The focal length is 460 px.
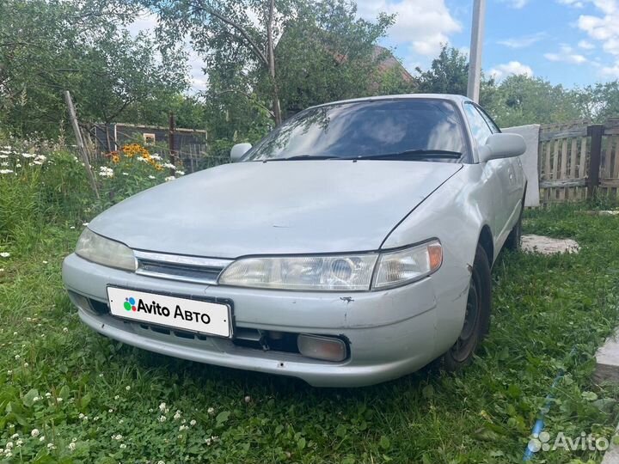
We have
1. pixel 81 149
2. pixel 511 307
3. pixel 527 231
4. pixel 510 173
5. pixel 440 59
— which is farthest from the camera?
pixel 440 59

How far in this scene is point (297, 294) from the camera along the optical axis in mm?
1473

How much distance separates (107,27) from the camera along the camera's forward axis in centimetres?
945

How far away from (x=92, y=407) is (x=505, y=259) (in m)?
3.17

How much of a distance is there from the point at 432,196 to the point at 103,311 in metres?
1.44

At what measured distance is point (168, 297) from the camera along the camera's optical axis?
163 cm

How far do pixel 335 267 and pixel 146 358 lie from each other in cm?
121

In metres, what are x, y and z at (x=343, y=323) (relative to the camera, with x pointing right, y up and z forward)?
(0.11, -0.28, 1.43)

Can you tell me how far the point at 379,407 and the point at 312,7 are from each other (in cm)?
1020

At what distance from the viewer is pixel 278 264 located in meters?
1.52

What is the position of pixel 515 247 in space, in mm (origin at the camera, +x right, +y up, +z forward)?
(1806, -140, 4047)

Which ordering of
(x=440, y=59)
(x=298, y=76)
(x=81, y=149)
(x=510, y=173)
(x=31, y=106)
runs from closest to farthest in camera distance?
1. (x=510, y=173)
2. (x=81, y=149)
3. (x=31, y=106)
4. (x=298, y=76)
5. (x=440, y=59)

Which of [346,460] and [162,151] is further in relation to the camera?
[162,151]

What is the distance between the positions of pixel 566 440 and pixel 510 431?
0.18m

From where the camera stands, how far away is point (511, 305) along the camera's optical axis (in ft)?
9.09

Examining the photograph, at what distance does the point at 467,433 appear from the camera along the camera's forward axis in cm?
167

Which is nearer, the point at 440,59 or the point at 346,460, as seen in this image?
the point at 346,460

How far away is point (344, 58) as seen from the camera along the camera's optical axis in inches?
442

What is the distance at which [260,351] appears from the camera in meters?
1.59

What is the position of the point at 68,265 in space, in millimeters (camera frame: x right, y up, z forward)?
(-1042, -147, 1994)

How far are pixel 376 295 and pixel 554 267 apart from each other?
272 centimetres

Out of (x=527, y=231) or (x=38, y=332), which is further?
(x=527, y=231)

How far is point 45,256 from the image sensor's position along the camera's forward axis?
11.9ft
